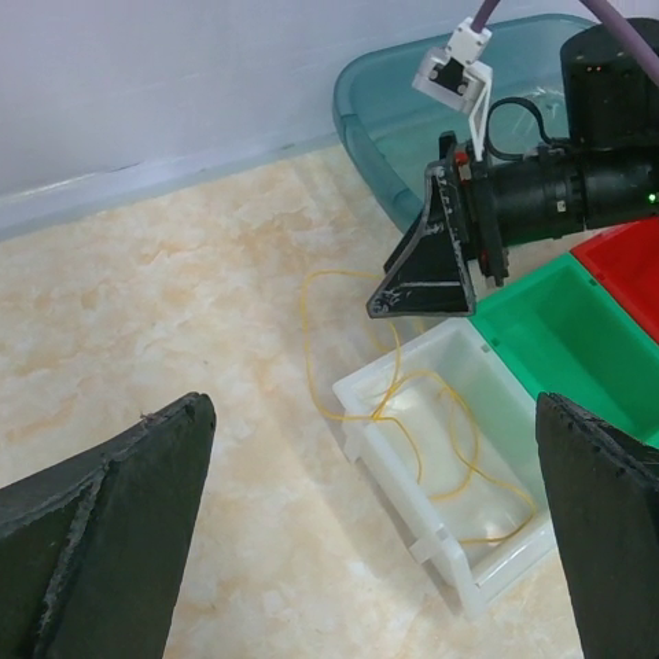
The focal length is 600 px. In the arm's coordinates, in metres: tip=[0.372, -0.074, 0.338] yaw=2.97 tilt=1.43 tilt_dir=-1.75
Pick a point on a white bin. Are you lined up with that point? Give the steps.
White bin: pixel (485, 511)
Going straight down, the gripper lands at: (330, 596)
Error right in the image ≈ 0.119 m
Error up in the image ≈ 0.063 m
Image right, in the arm's axes = (cos(yaw), sin(yaw)) = (cos(2.97), sin(2.97)) = (-0.985, 0.171)
Image up, in the arm's axes = (-sin(yaw), cos(yaw)) = (-0.171, -0.985)
Move = error right · image right + error up · image up = 0.119 · (-0.985, 0.171) + 0.063 · (-0.171, -0.985) = (-0.128, -0.042) m
Target = tip + move = (0.372, -0.074) + (-0.128, -0.042) = (0.244, -0.116) m
Length of the move = √((-0.128)² + (-0.042)²) = 0.135 m
Lined up (within 0.02 m)? 0.135 ≥ 0.02, so no
